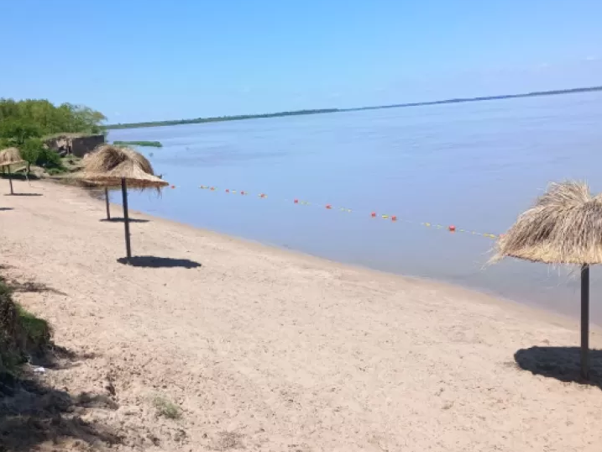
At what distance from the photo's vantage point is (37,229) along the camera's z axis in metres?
17.3

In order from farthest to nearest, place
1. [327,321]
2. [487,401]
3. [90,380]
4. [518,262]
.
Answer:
[518,262] → [327,321] → [487,401] → [90,380]

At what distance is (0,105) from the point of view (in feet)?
210

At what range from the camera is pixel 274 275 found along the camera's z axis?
14389 mm

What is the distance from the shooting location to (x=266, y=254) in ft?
59.5

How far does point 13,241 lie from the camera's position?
14.6 meters

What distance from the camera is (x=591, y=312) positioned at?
1244cm

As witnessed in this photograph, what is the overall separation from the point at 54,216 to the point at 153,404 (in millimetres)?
16553

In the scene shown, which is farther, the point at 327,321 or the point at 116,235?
the point at 116,235

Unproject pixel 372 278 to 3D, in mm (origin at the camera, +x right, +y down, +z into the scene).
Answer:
(1724, 1270, 15076)

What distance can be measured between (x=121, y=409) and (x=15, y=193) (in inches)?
928

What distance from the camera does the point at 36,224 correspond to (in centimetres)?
1831

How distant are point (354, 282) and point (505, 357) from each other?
5259mm

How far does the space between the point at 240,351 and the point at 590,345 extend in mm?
5841

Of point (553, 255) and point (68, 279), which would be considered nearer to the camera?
point (553, 255)

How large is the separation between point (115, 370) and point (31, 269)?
5.63 metres

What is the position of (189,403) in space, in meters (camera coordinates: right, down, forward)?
(-1.16, 1.84, 6.44)

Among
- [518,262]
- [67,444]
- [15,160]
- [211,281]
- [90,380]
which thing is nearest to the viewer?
[67,444]

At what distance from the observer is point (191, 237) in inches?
793

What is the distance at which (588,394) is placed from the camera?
8085mm

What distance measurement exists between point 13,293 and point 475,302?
8.86 m

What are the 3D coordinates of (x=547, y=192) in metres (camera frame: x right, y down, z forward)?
(3.46, -0.46, 8.81)
